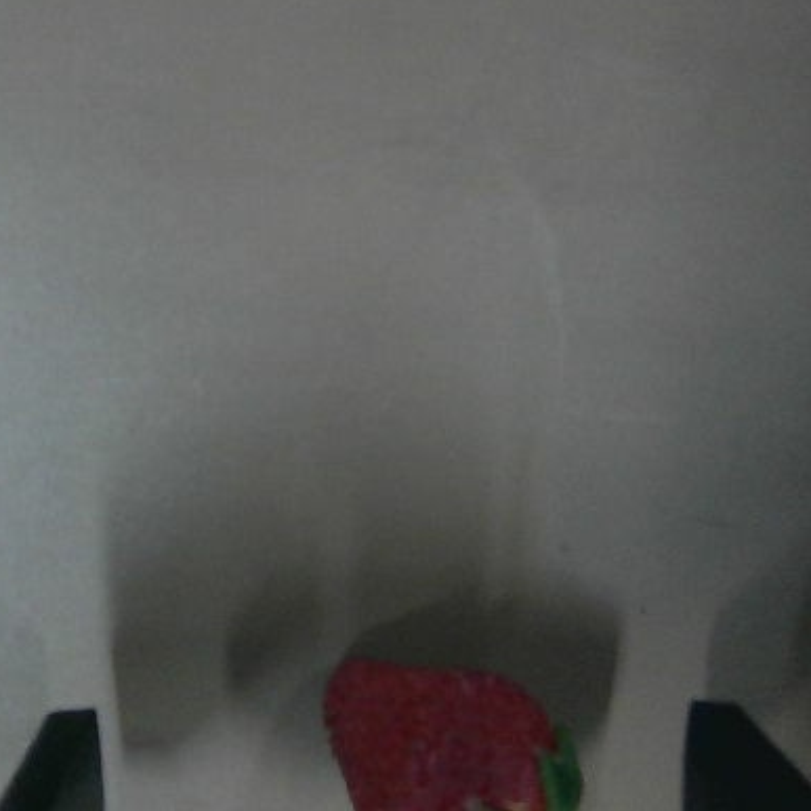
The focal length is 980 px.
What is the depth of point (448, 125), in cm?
13.5
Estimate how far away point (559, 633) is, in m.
0.153
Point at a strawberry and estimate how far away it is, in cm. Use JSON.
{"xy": [463, 776], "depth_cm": 13.0}
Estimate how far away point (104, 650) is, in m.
0.151
